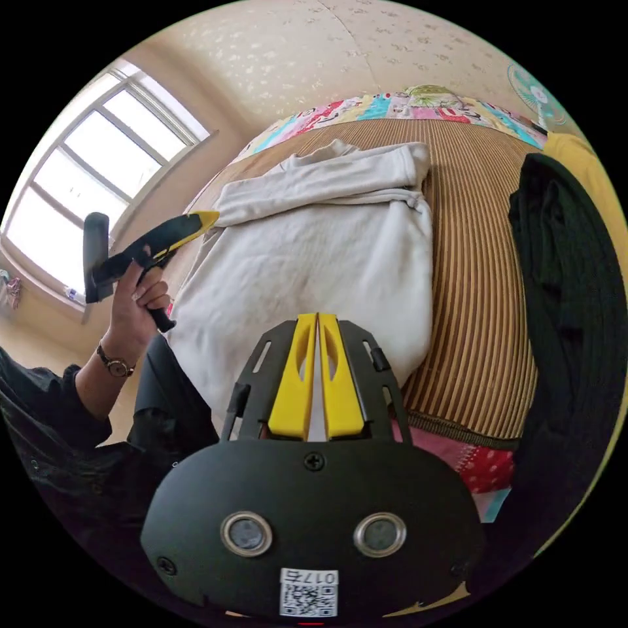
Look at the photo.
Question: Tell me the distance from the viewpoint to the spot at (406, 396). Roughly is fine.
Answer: Roughly 7 inches

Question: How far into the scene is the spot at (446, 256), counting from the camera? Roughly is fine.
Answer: Roughly 8 inches

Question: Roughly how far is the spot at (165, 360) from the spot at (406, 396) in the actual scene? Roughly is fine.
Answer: Roughly 24 inches

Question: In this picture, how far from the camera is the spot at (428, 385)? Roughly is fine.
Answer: Roughly 7 inches

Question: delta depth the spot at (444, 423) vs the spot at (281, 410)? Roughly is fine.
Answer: Roughly 3 inches

